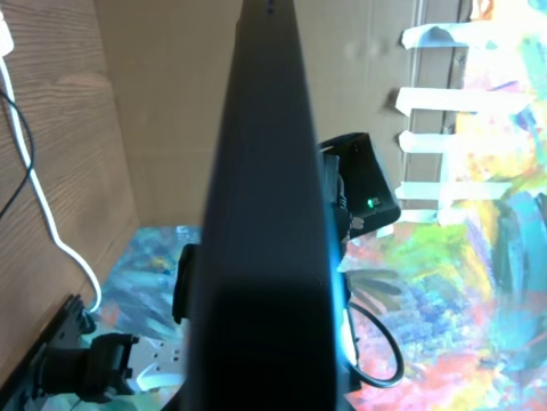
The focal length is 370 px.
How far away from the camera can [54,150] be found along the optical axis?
0.631 meters

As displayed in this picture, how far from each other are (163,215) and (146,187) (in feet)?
0.304

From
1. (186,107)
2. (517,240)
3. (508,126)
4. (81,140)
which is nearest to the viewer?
(81,140)

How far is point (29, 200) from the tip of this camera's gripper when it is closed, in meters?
0.598

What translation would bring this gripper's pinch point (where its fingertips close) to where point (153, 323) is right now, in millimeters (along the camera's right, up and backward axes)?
(-391, -357, -1104)

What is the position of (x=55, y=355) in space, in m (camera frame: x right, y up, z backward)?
(-0.323, -0.222, -0.524)

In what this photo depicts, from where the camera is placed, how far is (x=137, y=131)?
943 millimetres

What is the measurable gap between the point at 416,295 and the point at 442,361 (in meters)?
0.316

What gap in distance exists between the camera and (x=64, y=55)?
68.0cm

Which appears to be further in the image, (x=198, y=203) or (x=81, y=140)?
(x=198, y=203)

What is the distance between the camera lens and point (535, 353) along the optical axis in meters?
1.333

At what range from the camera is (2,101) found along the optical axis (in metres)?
0.507

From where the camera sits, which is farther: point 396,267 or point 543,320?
point 543,320

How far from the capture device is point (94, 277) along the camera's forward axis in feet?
2.424

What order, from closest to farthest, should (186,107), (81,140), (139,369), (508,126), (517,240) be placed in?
(139,369)
(81,140)
(186,107)
(508,126)
(517,240)

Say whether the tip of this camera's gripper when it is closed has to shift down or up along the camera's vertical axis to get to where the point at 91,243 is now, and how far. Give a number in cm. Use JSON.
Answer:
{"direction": "down", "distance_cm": 4.6}

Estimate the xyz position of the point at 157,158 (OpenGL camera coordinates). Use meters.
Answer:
(-0.311, 0.127, -0.976)

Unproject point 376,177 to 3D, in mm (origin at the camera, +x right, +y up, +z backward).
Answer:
(69, 19, -255)

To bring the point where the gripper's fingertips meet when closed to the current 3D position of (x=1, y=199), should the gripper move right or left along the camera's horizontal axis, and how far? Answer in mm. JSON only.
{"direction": "left", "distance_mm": 378}

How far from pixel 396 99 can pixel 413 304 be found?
649 millimetres

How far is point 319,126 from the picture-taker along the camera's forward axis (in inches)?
37.96

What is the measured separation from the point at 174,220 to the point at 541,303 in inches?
47.01

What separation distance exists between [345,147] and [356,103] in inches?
29.07

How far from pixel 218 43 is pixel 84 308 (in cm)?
65.1

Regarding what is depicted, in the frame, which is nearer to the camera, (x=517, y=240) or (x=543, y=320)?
(x=517, y=240)

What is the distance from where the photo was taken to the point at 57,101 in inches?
25.61

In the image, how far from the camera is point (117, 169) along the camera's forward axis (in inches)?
35.70
